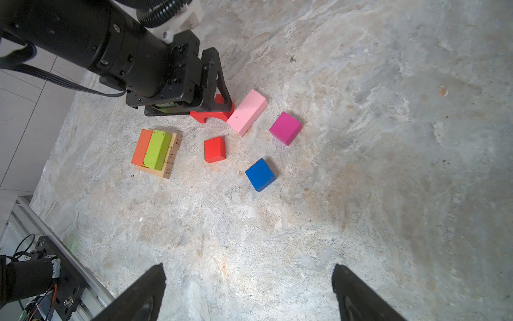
Question: How wide is the blue cube at [259, 173], for grasping purposes in cm? No need to be exact. Answer in JSON.
Answer: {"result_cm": 3}

Question: will need to grip the red cube at [214, 145], how wide is it
(in cm) No need to be exact. Answer in JSON.
Answer: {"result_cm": 3}

Question: Would the magenta cube at [286, 128] go between two walls 5.6cm apart? Answer in JSON.
Answer: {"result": true}

Question: From the camera, how far is the blue cube at [259, 173] in cm? No need to be exact. Answer in JSON.
Answer: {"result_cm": 23}

